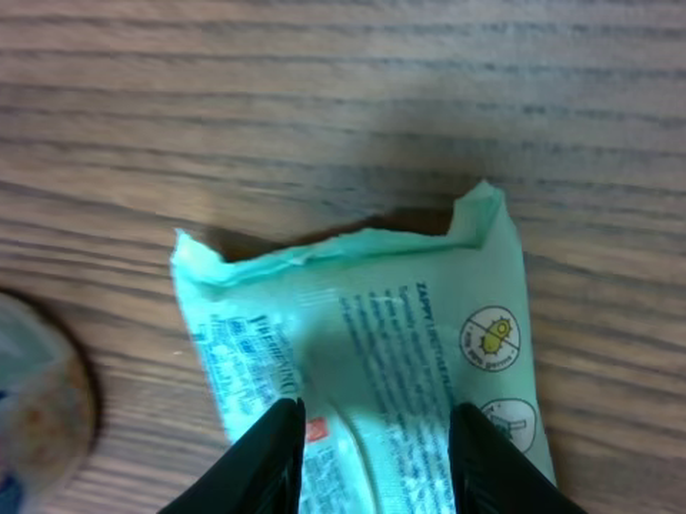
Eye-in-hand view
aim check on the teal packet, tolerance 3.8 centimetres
yep

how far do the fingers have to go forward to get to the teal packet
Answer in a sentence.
The teal packet lies ahead of the gripper tips, along the gripper axis, by 1.1 centimetres.

